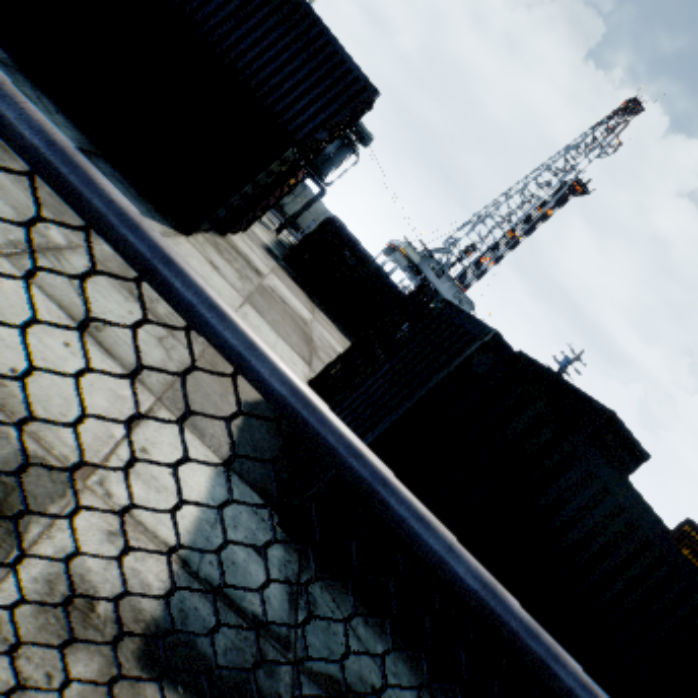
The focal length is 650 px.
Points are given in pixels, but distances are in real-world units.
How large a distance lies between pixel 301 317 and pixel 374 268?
30.9ft

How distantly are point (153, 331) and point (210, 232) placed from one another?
391 inches

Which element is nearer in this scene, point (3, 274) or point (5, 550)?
point (3, 274)

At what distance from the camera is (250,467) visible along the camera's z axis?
295 inches

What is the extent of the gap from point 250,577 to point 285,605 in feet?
1.34

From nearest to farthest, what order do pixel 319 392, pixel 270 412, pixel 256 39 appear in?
pixel 270 412, pixel 319 392, pixel 256 39

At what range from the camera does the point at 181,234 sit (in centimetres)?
1429

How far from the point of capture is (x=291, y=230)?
177 ft

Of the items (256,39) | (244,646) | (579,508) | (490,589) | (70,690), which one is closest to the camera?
(490,589)

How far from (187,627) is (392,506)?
3.80m

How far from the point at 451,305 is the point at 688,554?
77.6ft

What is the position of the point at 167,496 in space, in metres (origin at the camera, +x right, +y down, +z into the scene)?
(-1.40, 1.17, 5.58)

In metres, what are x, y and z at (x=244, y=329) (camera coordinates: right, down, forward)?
(-0.16, -0.04, 1.13)

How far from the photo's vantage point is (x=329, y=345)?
20605mm

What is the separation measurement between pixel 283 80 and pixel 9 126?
18.5m

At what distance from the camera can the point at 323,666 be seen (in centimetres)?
550

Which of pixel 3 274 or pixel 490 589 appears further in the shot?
pixel 490 589

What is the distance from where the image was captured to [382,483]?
3.86ft

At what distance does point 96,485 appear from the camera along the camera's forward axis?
4904 millimetres

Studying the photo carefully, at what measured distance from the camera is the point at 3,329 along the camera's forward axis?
5.51m

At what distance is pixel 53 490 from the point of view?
450 centimetres

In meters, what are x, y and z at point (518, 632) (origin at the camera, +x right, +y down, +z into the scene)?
(0.34, 0.55, 1.25)

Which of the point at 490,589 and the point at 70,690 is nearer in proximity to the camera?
the point at 490,589
